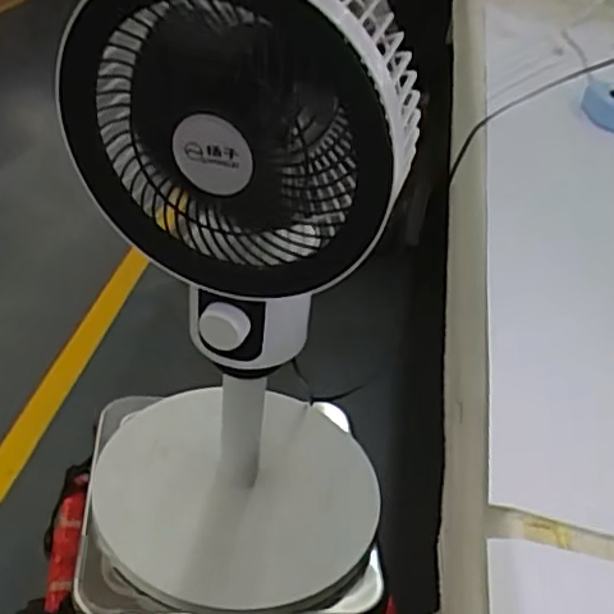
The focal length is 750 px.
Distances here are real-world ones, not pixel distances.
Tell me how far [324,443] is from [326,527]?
11.9 cm

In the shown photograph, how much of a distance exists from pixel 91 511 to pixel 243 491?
0.476ft

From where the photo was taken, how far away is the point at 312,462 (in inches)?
29.88

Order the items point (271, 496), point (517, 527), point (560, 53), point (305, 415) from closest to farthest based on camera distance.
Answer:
1. point (517, 527)
2. point (271, 496)
3. point (305, 415)
4. point (560, 53)

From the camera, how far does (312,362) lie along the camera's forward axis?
1.57m

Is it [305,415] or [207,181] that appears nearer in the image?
[207,181]

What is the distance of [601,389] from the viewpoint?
1.15 m

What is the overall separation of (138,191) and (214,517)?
1.126ft

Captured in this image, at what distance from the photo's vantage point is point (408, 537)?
3.510 ft

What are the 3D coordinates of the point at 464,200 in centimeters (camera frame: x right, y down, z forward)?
(16.1, -10.9, 79.6)

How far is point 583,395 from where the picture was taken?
116.9 centimetres

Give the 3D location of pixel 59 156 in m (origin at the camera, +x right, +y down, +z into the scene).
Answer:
(-0.861, -0.520, 2.591)

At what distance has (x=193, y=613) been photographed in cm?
62.7

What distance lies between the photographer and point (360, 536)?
0.68 meters

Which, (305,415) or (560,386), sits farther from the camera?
(560,386)

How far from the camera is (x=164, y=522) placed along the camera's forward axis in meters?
0.69

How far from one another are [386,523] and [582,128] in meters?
0.59

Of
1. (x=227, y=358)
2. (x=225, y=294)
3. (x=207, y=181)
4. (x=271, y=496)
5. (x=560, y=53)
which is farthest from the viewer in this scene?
(x=560, y=53)

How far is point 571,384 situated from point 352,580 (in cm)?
64.0

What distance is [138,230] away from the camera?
512 mm

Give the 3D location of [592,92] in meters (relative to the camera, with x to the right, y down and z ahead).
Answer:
(0.319, -0.239, 0.884)

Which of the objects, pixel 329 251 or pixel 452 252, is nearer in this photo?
pixel 329 251

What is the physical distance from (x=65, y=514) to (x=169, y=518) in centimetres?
18.6
